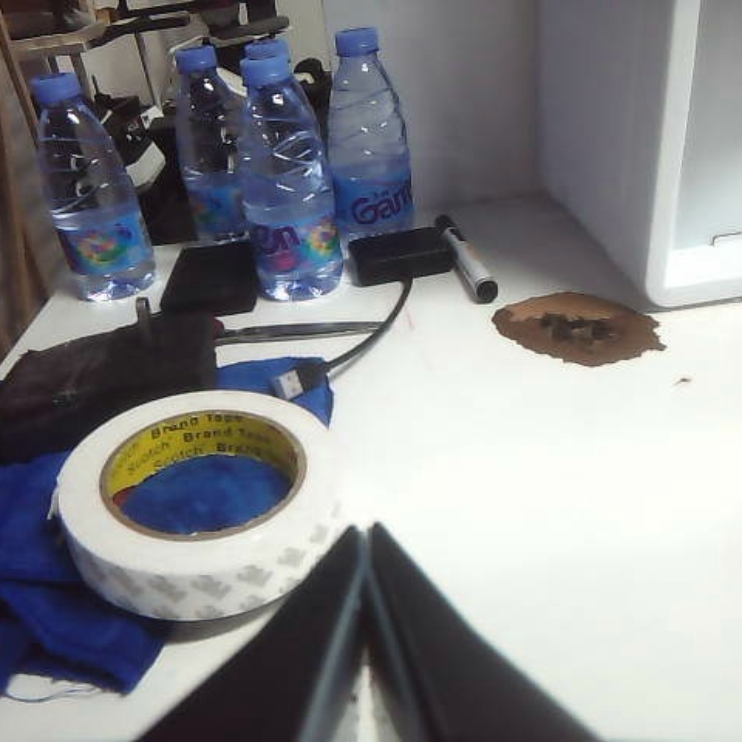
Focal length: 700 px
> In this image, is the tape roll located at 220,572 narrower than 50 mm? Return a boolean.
False
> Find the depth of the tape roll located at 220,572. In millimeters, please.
264 mm, roughly.
